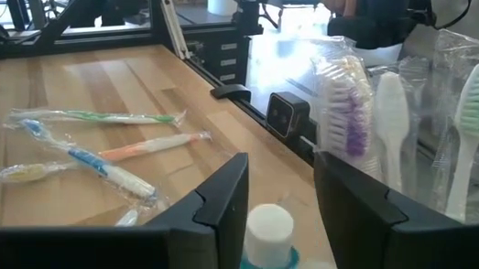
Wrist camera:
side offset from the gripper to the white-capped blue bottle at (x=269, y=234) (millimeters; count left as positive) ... 4
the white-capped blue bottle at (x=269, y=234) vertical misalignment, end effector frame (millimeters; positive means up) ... -47
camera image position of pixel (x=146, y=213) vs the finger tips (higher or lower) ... lower
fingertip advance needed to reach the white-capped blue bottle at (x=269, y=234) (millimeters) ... 12
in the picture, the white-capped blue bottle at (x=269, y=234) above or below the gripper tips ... below
